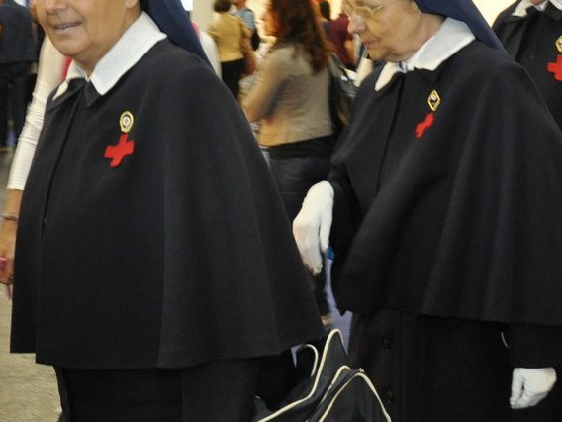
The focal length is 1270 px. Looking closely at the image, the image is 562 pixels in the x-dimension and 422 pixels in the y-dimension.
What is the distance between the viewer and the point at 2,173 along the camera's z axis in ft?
45.2

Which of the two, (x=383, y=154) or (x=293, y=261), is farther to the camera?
(x=383, y=154)

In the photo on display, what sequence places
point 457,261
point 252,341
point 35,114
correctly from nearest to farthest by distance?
point 252,341, point 457,261, point 35,114

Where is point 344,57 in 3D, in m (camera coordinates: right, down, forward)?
(0.57, -1.37, 11.37)

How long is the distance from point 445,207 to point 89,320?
2.82 feet

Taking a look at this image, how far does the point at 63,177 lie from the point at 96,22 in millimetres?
297

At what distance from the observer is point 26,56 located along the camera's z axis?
14400 mm

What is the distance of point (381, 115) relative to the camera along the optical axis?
2927 mm

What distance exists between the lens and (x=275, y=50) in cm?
637

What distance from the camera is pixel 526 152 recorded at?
8.79 ft

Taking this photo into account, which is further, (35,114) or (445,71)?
(35,114)

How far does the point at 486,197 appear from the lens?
8.80 ft

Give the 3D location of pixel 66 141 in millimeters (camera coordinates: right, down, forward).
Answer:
(-411, -134, 2419)

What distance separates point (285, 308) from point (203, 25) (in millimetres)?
12957

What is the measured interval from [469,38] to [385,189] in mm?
382

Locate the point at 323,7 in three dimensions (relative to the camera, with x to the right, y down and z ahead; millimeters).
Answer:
(388, -1887, 11793)

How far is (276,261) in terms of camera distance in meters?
2.28

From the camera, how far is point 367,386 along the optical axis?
89.9 inches

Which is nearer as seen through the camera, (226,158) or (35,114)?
(226,158)

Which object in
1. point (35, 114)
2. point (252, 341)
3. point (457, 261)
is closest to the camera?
point (252, 341)

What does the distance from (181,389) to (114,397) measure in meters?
0.14

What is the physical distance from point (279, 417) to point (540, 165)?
86 centimetres

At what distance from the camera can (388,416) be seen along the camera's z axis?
2.43 meters
